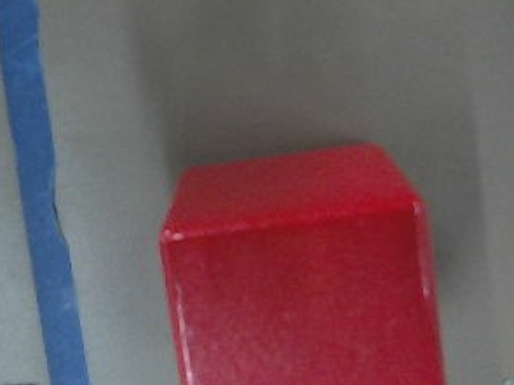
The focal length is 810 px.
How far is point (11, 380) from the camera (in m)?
0.206
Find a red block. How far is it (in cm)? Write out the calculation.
Pixel: (300, 270)
Opposite edges: (173, 322), (434, 288)
Span in pixels = sqrt((434 - 173)**2 + (322 - 288)**2) = 263 px
Actual span ~ 4.9 cm
Distance = focal length * actual span / span in pixels = 810 * 4.9 / 263 = 15.1 cm
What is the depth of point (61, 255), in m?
0.201
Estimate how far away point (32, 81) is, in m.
0.194
